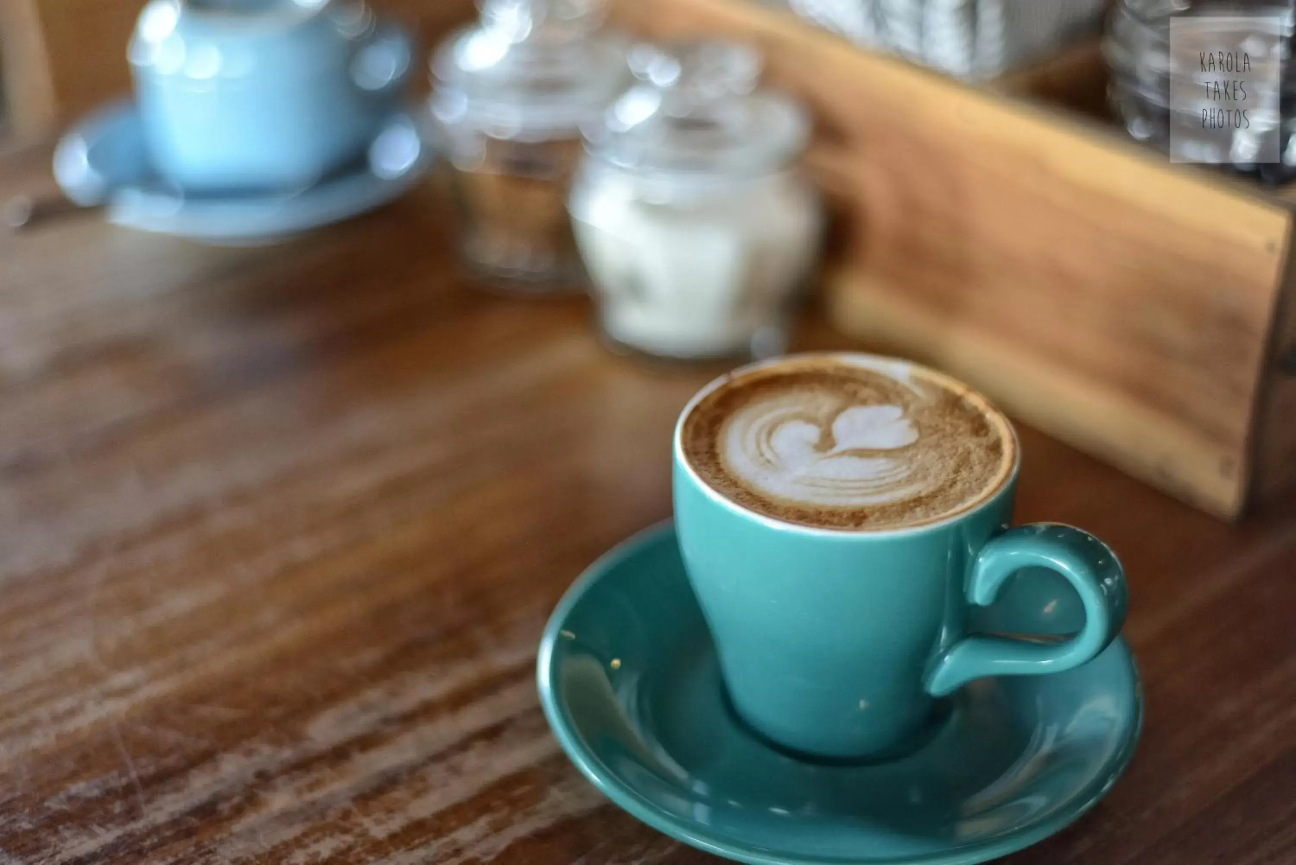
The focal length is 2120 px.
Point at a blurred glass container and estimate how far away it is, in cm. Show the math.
Position in the image: (696, 206)
Endpoints: (696, 357), (701, 43)
Size in pixels = √((701 - 696)² + (357 - 43)²) = 314 px
Physical size ≈ 10.4 cm
Distance = focal length × physical size / size in pixels = 2120 × 10.4 / 314 = 70.2 cm
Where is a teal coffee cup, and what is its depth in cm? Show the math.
Position in the image: (867, 549)
Endpoints: (684, 408), (1046, 673)
Size in pixels = √((1046 - 684)² + (673 - 408)²) = 449 px
Physical size ≈ 11.2 cm
Distance = focal length × physical size / size in pixels = 2120 × 11.2 / 449 = 52.9 cm
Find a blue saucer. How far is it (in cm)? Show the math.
Position in the image: (228, 217)
Endpoints: (55, 175), (410, 186)
Size in pixels = √((410 - 55)² + (186 - 175)²) = 355 px
Physical size ≈ 13.0 cm
Distance = focal length × physical size / size in pixels = 2120 × 13.0 / 355 = 77.6 cm
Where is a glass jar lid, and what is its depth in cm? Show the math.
Position in the image: (700, 114)
Endpoints: (586, 130), (806, 119)
Size in pixels = √((806 - 586)² + (130 - 119)²) = 220 px
Physical size ≈ 7.3 cm
Distance = focal length × physical size / size in pixels = 2120 × 7.3 / 220 = 70.3 cm
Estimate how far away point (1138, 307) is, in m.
0.639
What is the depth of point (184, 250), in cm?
78.0
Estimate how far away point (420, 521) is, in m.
0.638
